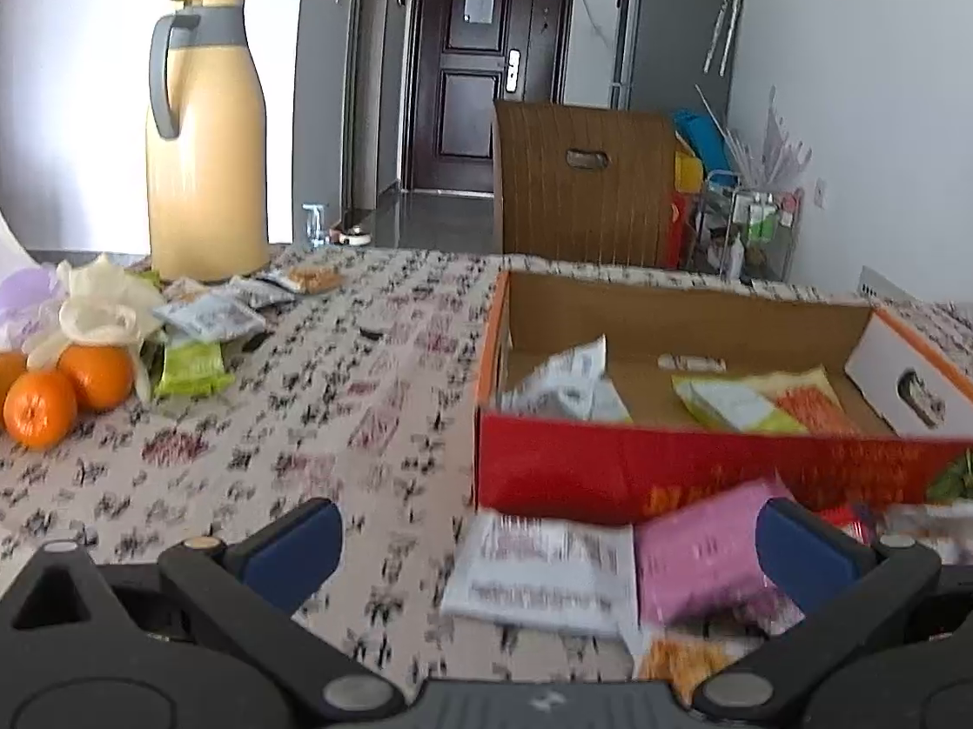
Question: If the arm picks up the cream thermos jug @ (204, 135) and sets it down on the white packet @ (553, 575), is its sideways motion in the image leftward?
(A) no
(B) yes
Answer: (A)

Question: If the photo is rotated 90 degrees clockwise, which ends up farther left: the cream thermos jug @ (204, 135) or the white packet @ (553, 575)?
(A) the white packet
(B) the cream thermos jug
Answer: (A)

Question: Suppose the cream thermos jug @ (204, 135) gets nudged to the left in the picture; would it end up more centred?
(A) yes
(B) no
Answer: (B)

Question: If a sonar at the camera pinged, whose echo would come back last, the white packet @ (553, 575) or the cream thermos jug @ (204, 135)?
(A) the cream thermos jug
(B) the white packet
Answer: (A)

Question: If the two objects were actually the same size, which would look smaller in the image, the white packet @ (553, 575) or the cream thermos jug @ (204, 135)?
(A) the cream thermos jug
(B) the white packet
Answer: (A)

